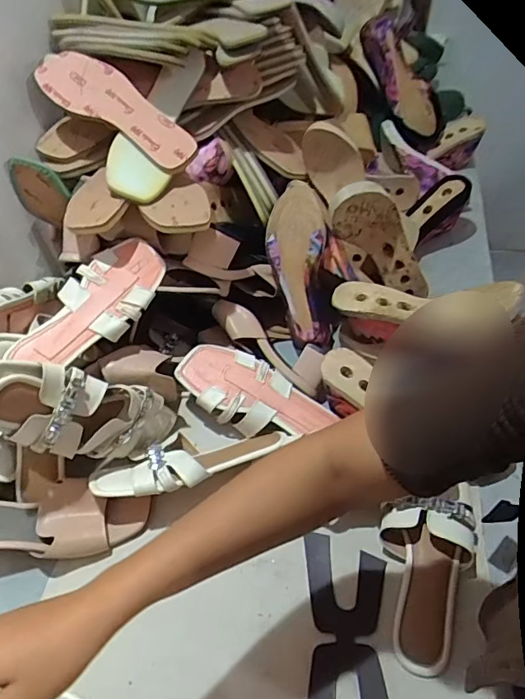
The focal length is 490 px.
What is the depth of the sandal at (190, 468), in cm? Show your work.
Opposite edges: (89, 483), (298, 437)
Physical size ≈ 26.9 cm
Size in pixels = √((298 − 89)² + (483 − 437)²) = 214 px
Distance = focal length × physical size / size in pixels = 490 × 26.9 / 214 = 61.6 cm
